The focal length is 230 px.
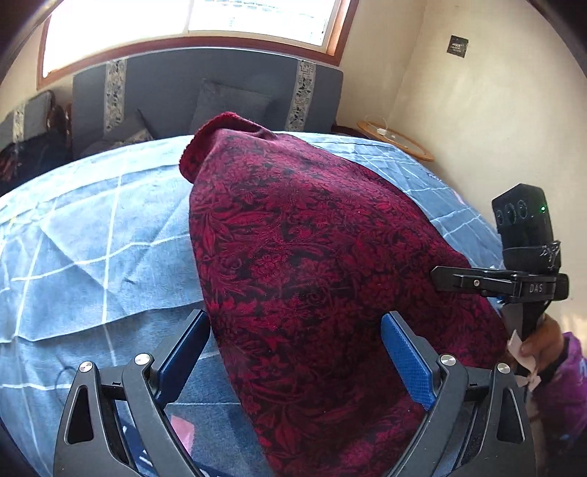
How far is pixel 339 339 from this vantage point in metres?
0.106

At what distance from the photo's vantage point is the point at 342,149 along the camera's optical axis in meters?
0.450

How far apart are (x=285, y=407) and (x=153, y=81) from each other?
127.1cm

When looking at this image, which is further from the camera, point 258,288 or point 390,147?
point 390,147

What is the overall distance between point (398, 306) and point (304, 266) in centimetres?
6.6

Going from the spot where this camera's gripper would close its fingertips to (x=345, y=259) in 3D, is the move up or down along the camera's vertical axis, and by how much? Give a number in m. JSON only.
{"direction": "up", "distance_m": 0.028}

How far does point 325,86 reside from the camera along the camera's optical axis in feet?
3.549

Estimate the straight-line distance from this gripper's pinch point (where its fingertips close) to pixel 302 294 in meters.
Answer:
0.028

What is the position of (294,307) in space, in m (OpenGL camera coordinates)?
(0.000, -0.029, -0.103)

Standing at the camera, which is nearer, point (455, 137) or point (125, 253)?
point (125, 253)

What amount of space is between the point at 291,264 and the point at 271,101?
120.7cm

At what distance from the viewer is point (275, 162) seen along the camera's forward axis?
0.510ft

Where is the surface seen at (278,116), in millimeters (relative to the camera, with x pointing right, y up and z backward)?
(-88, 717, -1093)

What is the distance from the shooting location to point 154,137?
34.49 inches

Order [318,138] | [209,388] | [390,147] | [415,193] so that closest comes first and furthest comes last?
[209,388], [415,193], [318,138], [390,147]

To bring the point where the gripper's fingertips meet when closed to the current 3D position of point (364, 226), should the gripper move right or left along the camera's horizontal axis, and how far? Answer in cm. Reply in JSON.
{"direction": "right", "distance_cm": 4.4}

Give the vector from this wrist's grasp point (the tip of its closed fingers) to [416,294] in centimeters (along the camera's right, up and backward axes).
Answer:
(8.2, 0.3, -0.3)

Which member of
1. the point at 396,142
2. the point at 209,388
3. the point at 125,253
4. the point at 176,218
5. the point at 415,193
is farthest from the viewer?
the point at 396,142

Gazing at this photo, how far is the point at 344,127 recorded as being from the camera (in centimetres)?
124.1

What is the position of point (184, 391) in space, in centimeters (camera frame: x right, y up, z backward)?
(-6.9, -9.2, -10.8)

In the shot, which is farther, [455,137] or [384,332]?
[455,137]

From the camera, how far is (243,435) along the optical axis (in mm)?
98

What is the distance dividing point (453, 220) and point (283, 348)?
15.91 inches

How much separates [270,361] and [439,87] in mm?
1965

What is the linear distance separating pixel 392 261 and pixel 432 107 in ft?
6.006

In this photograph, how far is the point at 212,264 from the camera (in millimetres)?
114

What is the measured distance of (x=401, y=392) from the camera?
106mm
